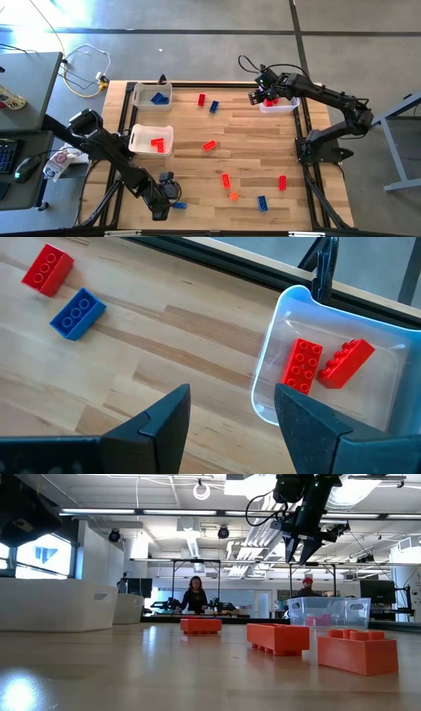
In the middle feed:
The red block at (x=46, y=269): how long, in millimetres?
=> 65 mm
